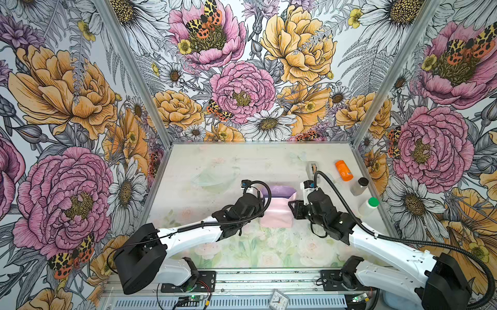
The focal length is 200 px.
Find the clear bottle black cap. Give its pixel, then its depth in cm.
(357, 188), 96.3 cm
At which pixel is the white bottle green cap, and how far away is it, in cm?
(369, 207), 86.9 cm
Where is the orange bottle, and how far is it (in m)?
(346, 175), 1.035 m
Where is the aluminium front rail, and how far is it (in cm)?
(243, 280), 77.1 cm
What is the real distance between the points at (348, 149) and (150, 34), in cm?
120.1
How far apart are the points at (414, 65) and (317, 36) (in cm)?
42.9
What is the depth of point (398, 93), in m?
0.923
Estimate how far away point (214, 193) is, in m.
1.011
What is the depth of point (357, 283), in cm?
64.8
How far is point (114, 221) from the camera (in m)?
0.798
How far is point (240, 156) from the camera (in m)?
1.189
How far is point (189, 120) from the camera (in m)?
1.168
